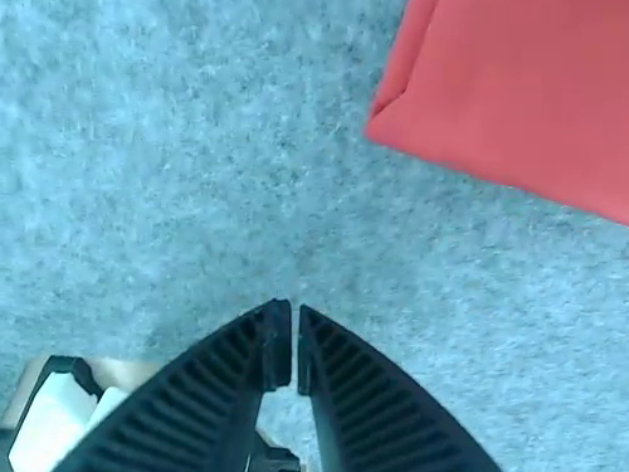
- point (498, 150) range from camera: 7 inches
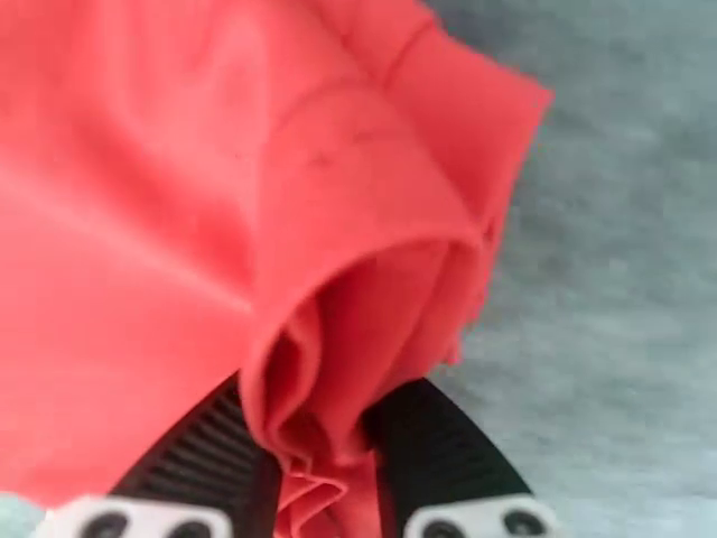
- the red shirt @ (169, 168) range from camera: 4 inches
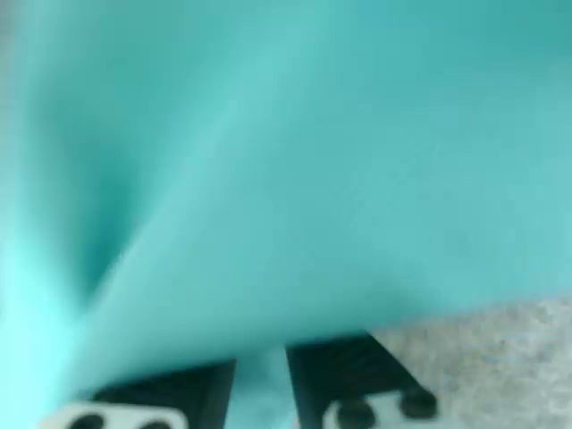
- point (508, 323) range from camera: 6 inches
